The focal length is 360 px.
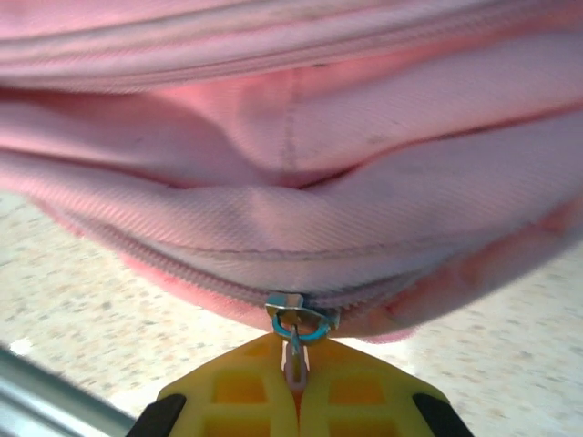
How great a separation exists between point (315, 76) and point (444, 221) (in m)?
0.07

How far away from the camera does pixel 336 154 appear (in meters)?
0.13

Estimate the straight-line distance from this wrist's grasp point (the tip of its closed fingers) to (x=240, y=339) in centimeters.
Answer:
11.3

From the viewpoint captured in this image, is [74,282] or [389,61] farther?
[74,282]

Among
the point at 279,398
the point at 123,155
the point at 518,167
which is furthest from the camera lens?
the point at 123,155

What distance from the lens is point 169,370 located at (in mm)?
210

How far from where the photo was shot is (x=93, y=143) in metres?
0.13

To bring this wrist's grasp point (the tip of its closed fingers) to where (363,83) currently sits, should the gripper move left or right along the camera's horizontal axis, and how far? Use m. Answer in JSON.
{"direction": "right", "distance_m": 0.022}

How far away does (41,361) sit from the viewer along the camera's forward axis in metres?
0.23

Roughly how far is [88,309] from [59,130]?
5.01 inches

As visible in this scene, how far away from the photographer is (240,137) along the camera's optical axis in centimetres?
13.1

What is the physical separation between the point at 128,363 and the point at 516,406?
8.42 inches

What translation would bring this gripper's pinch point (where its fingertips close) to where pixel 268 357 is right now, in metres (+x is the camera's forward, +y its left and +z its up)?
(-0.015, 0.007, 0.005)

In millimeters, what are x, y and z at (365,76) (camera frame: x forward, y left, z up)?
(116, -24, 48)

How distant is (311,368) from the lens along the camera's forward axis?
73 millimetres

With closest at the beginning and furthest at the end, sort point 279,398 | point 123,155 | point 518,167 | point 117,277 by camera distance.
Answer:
1. point 279,398
2. point 518,167
3. point 123,155
4. point 117,277

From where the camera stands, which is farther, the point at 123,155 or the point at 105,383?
the point at 105,383

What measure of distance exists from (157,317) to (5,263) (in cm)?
10.7

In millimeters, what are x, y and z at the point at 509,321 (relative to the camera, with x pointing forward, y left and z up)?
(168, -103, -47)

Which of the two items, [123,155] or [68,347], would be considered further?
[68,347]

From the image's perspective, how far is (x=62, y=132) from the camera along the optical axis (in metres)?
0.13

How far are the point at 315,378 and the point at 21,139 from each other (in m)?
0.14

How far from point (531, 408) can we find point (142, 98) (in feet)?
0.74

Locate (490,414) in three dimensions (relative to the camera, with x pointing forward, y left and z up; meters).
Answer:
(0.177, -0.099, -0.097)

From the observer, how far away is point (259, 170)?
136 mm

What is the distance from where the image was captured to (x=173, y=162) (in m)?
0.13

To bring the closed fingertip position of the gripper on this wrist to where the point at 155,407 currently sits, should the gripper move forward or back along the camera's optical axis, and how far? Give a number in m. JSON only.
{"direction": "back", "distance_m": 0.033}
